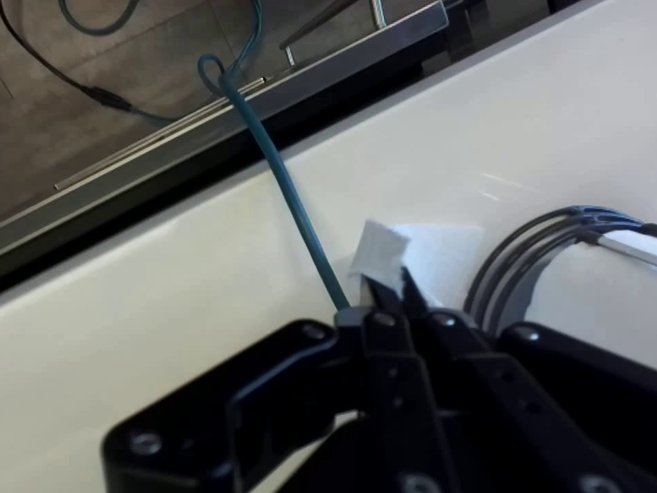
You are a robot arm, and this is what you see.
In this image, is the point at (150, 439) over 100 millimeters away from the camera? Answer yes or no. No
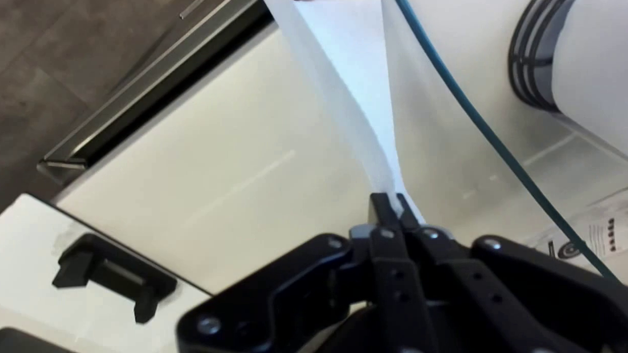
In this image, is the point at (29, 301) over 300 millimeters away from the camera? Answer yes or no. Yes
